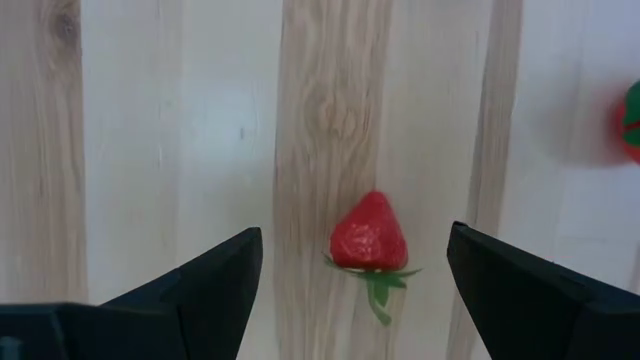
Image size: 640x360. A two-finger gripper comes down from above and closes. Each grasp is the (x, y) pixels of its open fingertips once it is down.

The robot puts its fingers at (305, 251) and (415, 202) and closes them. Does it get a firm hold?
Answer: Yes

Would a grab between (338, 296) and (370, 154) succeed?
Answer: Yes

